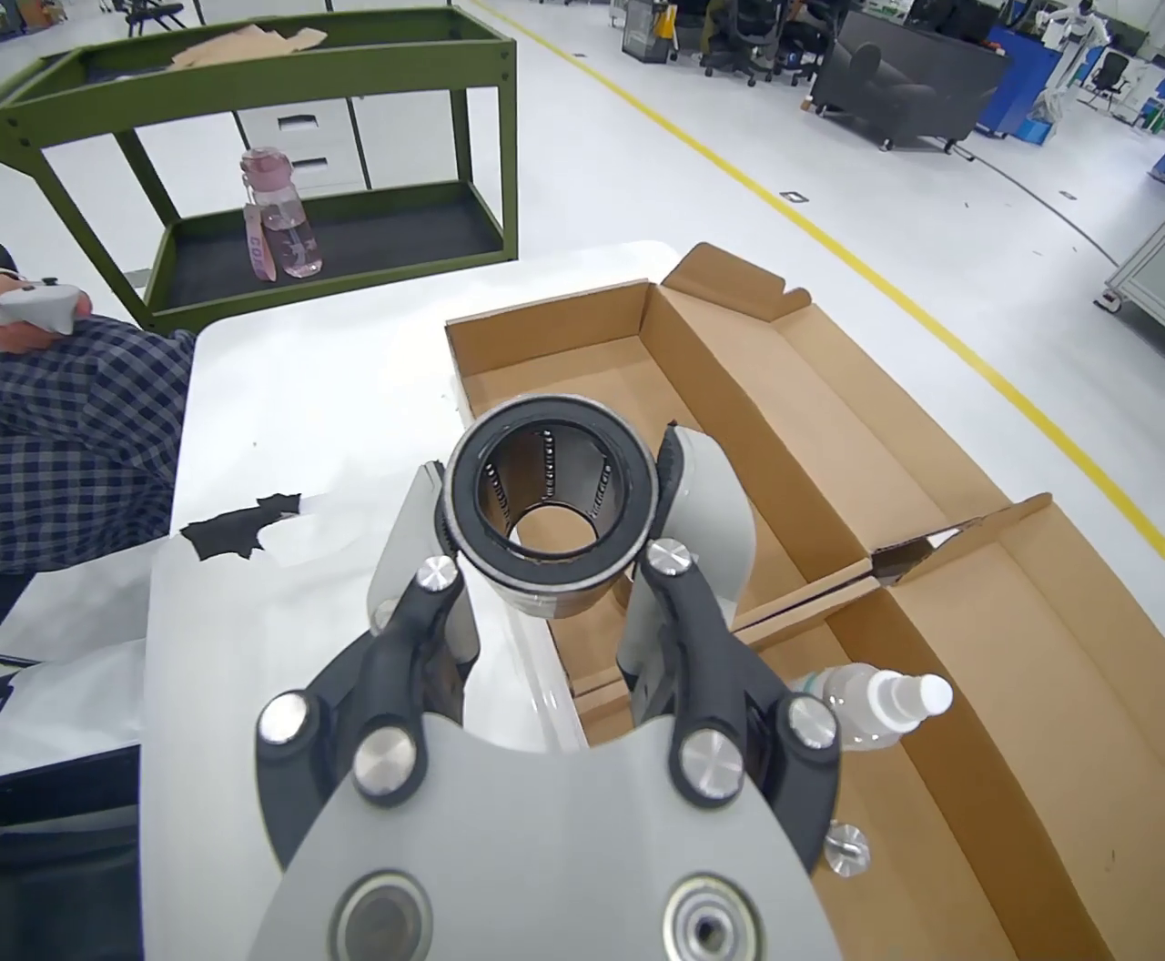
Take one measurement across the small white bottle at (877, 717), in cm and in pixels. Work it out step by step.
Actual size: about 4.0 cm
Edge pixels: (866, 664), (884, 748)
Apparent size = sqrt((884 - 866)^2 + (748 - 664)^2) = 86 px
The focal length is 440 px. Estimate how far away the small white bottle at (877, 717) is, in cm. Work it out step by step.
Depth = focal length * actual size / apparent size = 440 * 4.0 / 86 = 20.5 cm
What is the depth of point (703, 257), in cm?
43.4
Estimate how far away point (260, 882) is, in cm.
22.6
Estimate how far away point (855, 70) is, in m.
2.785
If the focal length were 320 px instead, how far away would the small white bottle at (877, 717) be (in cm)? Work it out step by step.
Depth = focal length * actual size / apparent size = 320 * 4.0 / 86 = 14.9 cm
